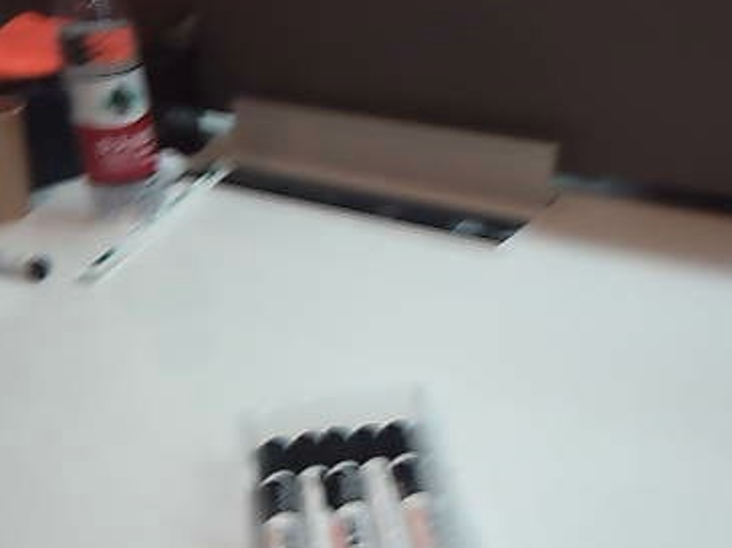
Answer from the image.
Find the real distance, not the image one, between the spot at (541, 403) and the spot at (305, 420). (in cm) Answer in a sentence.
Measured point to point, the spot at (541, 403) and the spot at (305, 420) are 13.7 cm apart.

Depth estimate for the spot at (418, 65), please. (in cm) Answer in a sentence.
Relative to the camera, the spot at (418, 65) sits at a depth of 85.3 cm.

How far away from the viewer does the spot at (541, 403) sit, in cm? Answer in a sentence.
Seen from the camera, the spot at (541, 403) lies at a depth of 52.5 cm.

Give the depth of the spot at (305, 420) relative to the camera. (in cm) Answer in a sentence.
The spot at (305, 420) is at a depth of 50.5 cm.

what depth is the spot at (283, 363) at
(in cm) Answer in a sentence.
The camera depth at the spot at (283, 363) is 58.0 cm.

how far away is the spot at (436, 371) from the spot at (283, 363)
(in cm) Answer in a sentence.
The real-world distance between the spot at (283, 363) and the spot at (436, 371) is approximately 9.8 cm.

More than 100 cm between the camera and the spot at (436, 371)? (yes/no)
no

